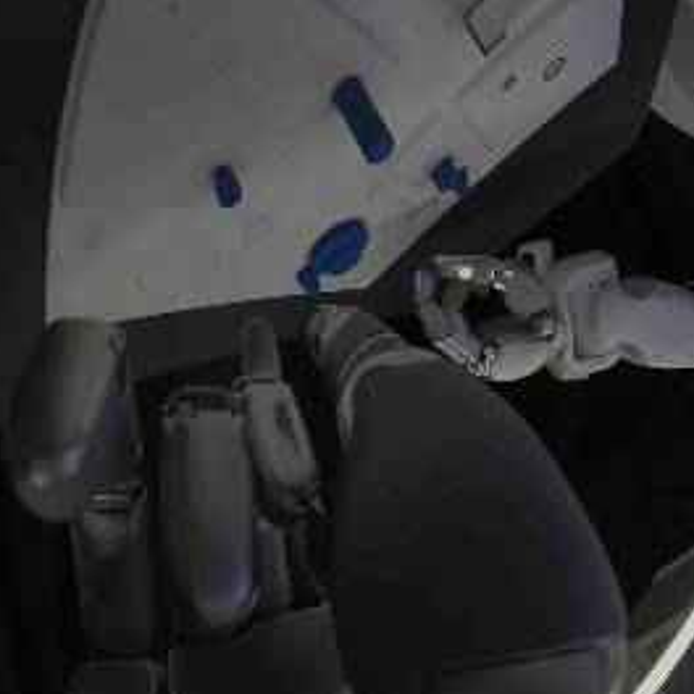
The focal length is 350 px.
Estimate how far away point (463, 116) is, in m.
0.237
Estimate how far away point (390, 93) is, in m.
0.172
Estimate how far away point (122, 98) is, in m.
0.098
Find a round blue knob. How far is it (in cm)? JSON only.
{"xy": [350, 95], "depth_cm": 15.0}
